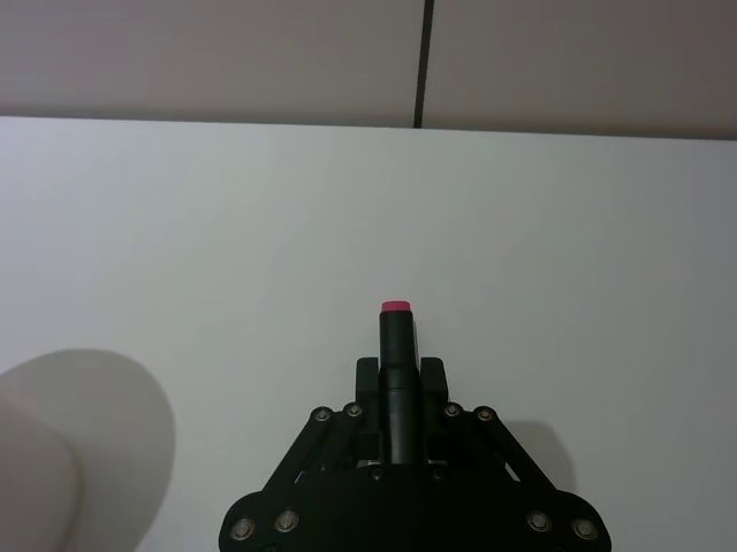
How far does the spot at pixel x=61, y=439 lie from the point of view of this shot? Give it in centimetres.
16.8 centimetres
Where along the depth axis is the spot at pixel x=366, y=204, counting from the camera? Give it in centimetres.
22.8 centimetres
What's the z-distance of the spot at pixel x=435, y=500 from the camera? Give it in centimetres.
10.5 centimetres
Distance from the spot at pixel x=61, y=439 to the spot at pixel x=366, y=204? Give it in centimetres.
16.2 centimetres
